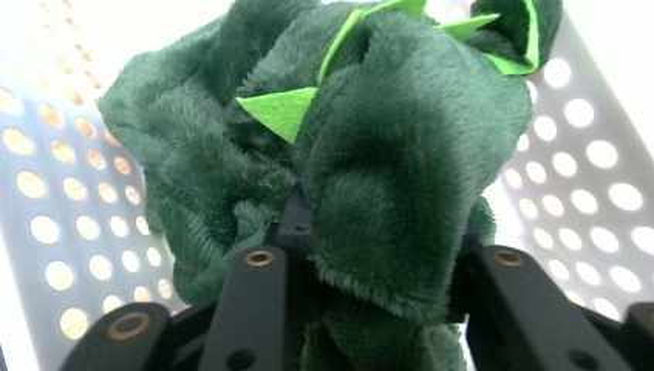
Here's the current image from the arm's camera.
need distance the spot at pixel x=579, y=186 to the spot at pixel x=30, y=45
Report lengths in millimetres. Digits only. 198
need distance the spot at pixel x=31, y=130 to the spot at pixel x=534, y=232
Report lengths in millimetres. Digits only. 192
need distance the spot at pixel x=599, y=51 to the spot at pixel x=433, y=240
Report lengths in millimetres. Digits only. 75
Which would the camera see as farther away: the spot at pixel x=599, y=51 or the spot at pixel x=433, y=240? spot at pixel x=599, y=51
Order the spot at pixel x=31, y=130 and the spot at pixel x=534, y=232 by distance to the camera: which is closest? spot at pixel x=31, y=130
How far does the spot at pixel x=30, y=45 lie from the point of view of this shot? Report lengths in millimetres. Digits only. 119
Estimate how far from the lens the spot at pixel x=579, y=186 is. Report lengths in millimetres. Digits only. 113
